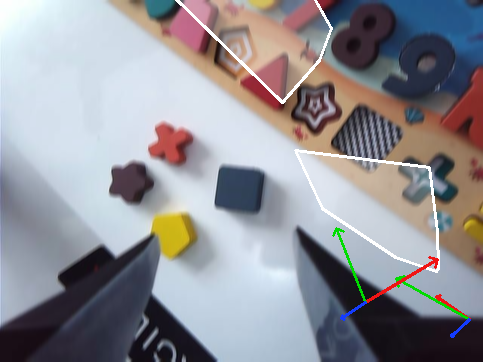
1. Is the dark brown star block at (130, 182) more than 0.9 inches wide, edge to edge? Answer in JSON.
{"answer": true}
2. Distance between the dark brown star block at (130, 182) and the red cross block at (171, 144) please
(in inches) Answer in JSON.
{"answer_in": 1.9}
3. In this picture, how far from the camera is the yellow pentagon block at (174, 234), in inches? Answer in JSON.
{"answer_in": 10.5}
